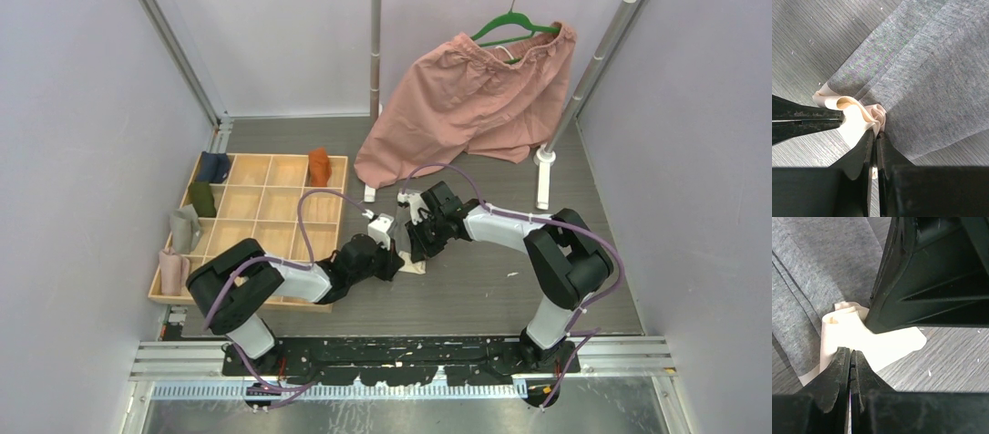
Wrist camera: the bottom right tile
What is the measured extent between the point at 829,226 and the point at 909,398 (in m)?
0.15

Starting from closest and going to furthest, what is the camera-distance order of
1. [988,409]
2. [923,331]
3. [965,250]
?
[988,409] → [965,250] → [923,331]

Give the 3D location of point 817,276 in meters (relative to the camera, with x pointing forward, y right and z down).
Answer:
(0.153, -0.038, -0.030)

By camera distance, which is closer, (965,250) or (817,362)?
(965,250)

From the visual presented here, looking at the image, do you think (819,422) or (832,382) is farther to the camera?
(832,382)

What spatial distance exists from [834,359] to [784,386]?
0.04 m

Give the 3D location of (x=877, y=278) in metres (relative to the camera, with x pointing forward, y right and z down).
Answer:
(0.140, -0.002, -0.025)

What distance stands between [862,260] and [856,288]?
19mm

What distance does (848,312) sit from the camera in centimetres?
15.5

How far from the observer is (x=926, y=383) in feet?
0.63

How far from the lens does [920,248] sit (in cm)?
9.6

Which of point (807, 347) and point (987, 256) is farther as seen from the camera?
point (807, 347)

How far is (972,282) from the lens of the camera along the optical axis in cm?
11.2

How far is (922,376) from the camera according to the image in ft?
0.63

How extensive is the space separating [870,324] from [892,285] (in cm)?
3.9

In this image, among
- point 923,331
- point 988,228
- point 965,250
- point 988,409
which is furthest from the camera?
point 923,331

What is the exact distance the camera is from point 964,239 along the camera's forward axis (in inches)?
3.77

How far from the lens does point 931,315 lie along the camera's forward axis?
14.3 centimetres

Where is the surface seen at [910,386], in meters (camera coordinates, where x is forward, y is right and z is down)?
(0.186, 0.021, 0.043)

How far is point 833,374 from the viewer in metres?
0.10

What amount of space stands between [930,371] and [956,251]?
113 mm

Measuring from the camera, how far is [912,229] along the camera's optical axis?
3.26 inches

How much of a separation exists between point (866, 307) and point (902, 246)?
0.07 meters
